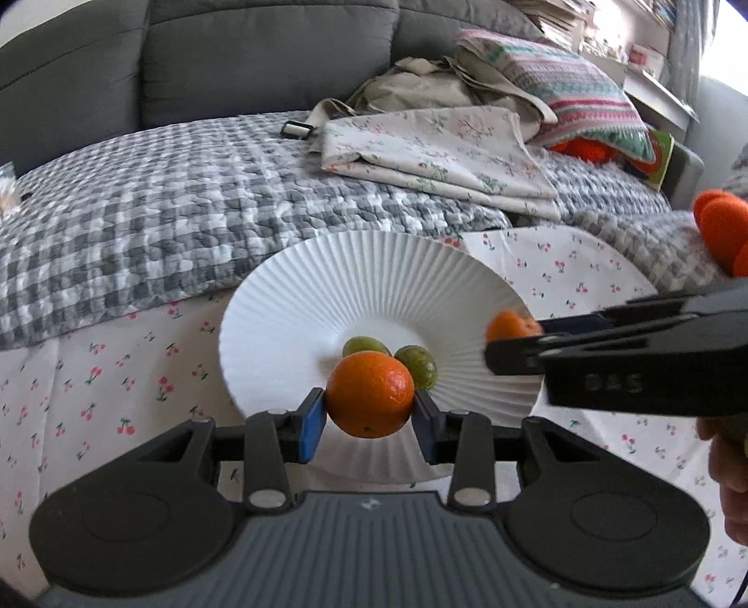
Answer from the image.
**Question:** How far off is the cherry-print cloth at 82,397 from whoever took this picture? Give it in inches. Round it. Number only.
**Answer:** 8

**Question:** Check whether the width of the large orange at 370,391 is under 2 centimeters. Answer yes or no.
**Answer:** no

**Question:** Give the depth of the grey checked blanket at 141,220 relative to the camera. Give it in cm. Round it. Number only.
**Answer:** 26

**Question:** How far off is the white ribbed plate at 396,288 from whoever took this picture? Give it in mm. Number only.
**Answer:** 281

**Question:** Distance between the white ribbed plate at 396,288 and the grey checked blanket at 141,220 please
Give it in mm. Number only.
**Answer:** 241

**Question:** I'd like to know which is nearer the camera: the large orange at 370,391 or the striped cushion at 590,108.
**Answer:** large orange

